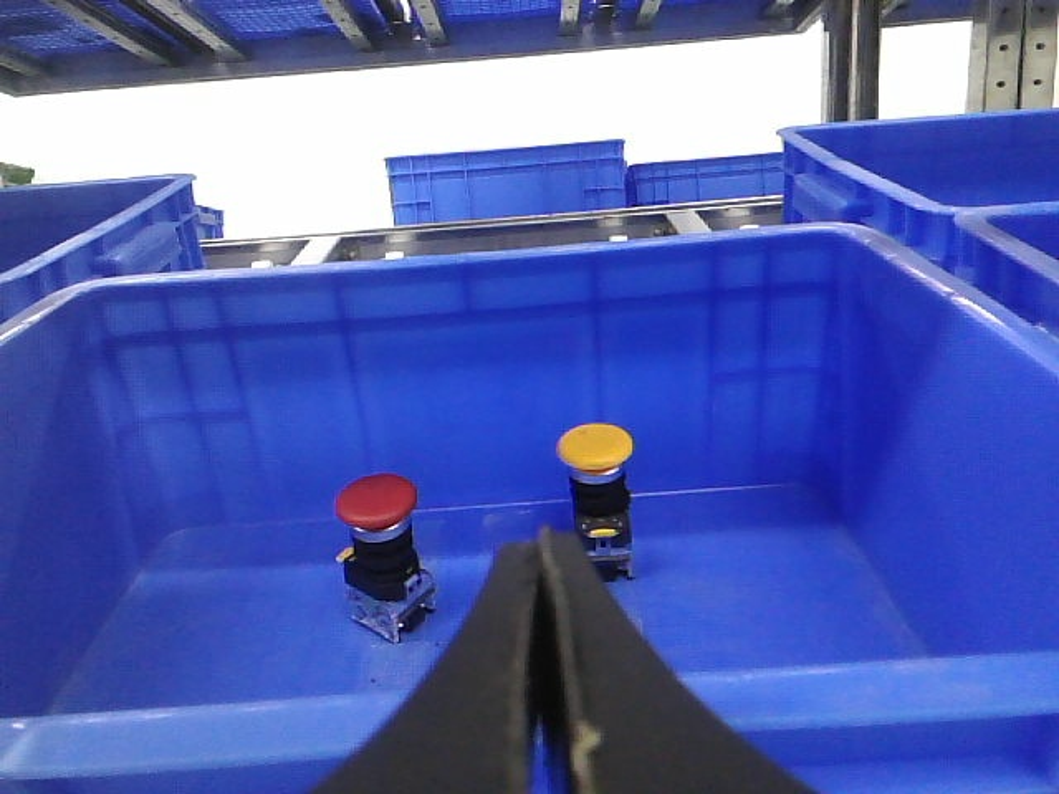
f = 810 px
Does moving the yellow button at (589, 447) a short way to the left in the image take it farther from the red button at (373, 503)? no
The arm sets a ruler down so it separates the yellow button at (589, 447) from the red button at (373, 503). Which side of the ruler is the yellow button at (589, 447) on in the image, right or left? right
